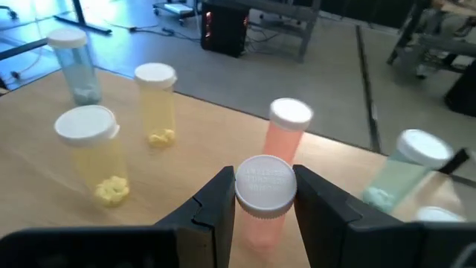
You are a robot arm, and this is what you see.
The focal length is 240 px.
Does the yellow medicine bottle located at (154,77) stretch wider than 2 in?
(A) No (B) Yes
A
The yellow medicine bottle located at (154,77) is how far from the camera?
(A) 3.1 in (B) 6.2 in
B
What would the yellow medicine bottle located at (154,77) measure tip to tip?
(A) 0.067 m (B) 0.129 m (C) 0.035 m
A
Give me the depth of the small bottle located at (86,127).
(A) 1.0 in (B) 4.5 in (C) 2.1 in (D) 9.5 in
B
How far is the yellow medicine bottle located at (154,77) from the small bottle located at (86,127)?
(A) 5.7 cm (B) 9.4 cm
A
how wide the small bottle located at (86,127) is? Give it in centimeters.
2.6 cm
